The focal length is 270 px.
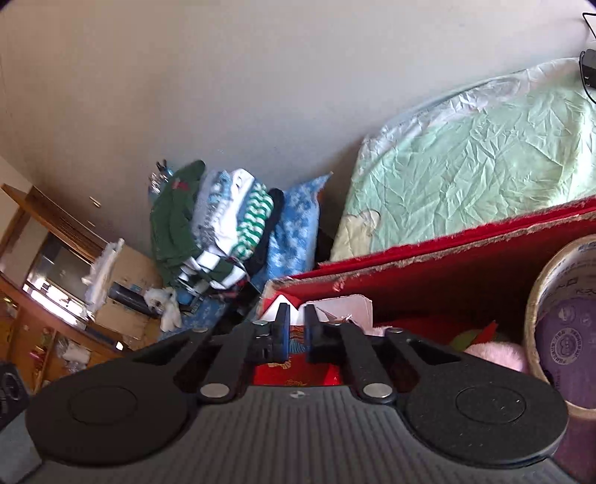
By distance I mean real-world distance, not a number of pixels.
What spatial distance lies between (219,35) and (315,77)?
8.08 inches

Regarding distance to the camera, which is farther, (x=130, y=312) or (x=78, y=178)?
(x=78, y=178)

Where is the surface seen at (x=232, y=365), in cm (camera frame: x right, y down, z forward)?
(-1.7, 3.2, 6.6)

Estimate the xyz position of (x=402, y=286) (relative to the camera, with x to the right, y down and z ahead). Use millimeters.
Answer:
(65, 28, 163)

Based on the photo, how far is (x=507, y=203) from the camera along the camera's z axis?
9.06 inches

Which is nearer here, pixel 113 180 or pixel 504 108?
pixel 504 108

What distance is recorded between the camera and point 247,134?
60.7 centimetres

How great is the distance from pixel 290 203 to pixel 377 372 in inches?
21.01

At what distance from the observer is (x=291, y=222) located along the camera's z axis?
0.535 metres

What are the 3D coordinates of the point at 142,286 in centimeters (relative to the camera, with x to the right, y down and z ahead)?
(-62.3, 17.7, 97.7)

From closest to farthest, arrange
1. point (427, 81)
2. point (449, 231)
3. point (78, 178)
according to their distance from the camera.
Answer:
point (449, 231)
point (427, 81)
point (78, 178)

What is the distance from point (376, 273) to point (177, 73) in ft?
1.986

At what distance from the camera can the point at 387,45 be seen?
34.6cm

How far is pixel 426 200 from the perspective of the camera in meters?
0.317

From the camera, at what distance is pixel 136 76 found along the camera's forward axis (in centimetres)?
51.4

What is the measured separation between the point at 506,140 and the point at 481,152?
4.2cm

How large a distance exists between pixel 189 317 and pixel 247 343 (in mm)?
637

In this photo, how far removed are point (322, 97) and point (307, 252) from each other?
293 millimetres

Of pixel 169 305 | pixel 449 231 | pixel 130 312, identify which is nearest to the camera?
pixel 449 231

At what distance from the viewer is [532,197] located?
209 mm

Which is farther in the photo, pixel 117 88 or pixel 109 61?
pixel 117 88

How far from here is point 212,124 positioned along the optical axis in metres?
0.608

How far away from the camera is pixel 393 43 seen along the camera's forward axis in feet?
1.109
